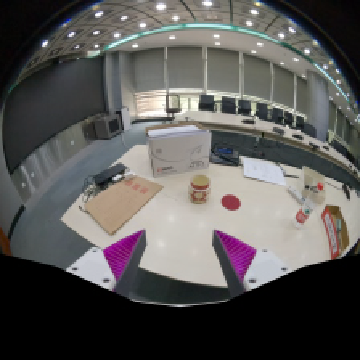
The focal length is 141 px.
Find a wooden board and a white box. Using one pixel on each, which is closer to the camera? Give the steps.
Wooden board: at (122, 203), depth ≈ 58.1 cm
White box: at (179, 148), depth ≈ 67.6 cm
Compare the depths: 58.1 < 67.6
Answer: wooden board
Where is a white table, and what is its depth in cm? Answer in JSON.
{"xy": [169, 225], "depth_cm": 50.0}
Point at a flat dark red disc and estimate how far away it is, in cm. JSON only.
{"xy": [230, 203], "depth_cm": 58.3}
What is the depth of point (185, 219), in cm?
52.4
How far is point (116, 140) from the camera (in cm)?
331.1
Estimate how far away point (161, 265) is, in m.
0.370
